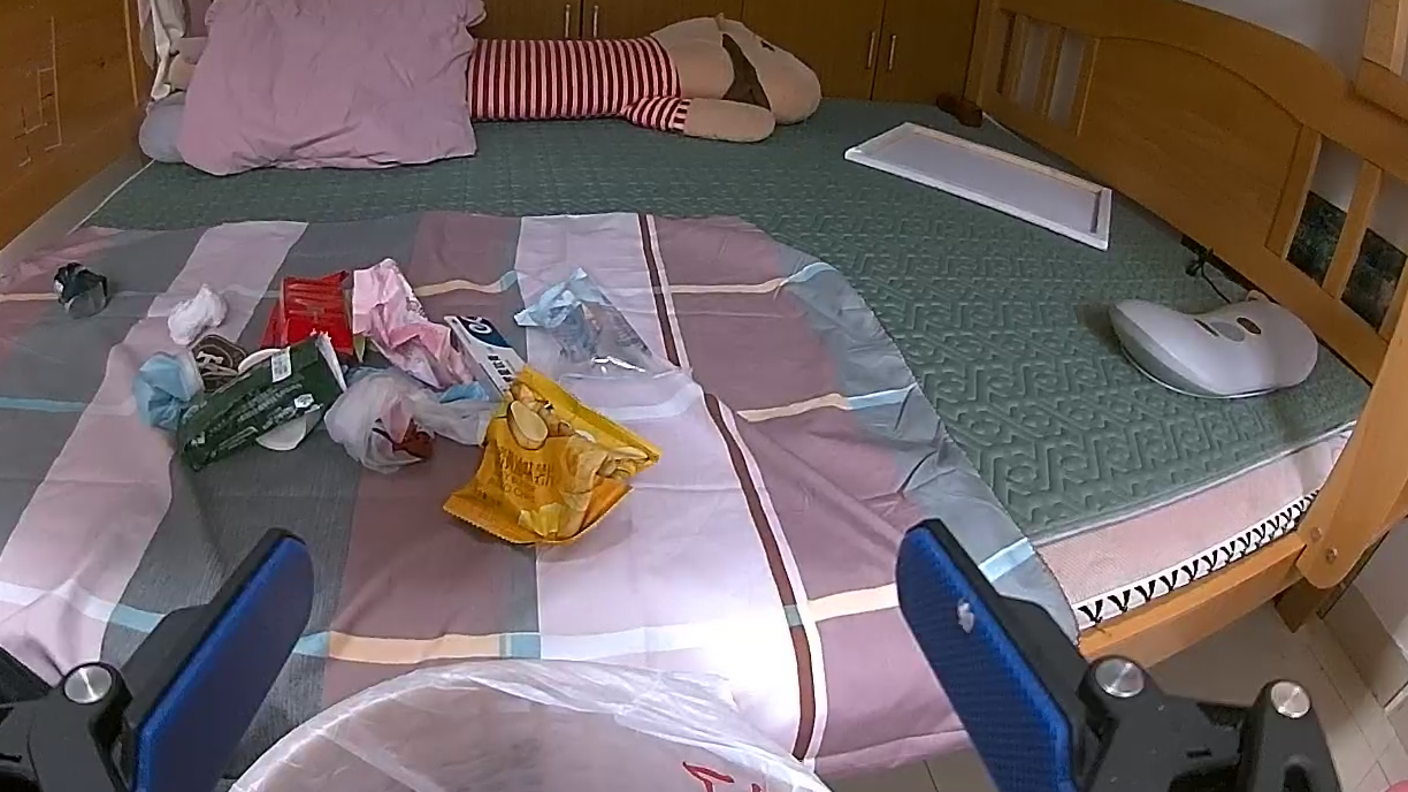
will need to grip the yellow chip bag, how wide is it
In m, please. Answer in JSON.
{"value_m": 0.089}
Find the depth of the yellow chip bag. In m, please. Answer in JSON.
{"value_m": 0.434}
